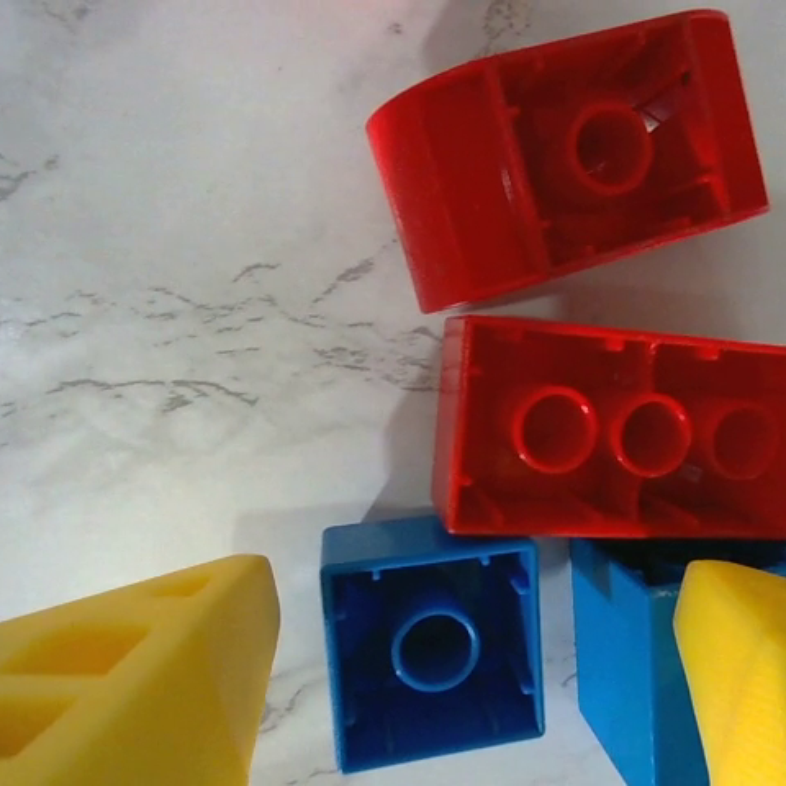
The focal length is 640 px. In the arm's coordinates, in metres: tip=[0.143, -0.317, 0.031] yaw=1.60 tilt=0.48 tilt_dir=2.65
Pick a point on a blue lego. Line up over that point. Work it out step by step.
Blue lego: at (429, 609)
Where the gripper would land: (465, 567)
Gap right in the image ~ -0.007 m
Gap up in the image ~ -0.004 m
Image right, in the arm's axes = (cos(yaw), sin(yaw)) = (cos(1.60), sin(1.60)) = (-0.029, 1.000)
Image up, in the arm's axes = (-sin(yaw), cos(yaw)) = (-1.000, -0.029)
Move = gap right * image right + gap up * image up = -0.007 * (-0.029, 1.000) + (-0.004) * (-1.000, -0.029) = (0.004, -0.007) m
Target = tip + move = (0.143, -0.317) + (0.004, -0.007) = (0.147, -0.324) m
Length of the move = sqrt(0.004**2 + (-0.007)**2) = 0.008 m
Already lined up (within 0.02 m)? 0.008 < 0.02, so yes
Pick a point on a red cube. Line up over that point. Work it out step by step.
Red cube: at (590, 433)
Where the gripper would land: (465, 567)
Gap right in the image ~ 0.018 m
Gap up in the image ~ 0.022 m
Image right, in the arm's axes = (cos(yaw), sin(yaw)) = (cos(1.60), sin(1.60)) = (-0.029, 1.000)
Image up, in the arm's axes = (-sin(yaw), cos(yaw)) = (-1.000, -0.029)
Move = gap right * image right + gap up * image up = 0.018 * (-0.029, 1.000) + 0.022 * (-1.000, -0.029) = (-0.023, 0.017) m
Target = tip + move = (0.143, -0.317) + (-0.023, 0.017) = (0.120, -0.300) m
Length of the move = sqrt((-0.023)**2 + 0.017**2) = 0.029 m
Already lined up (within 0.02 m)? 0.029 >= 0.02, so no
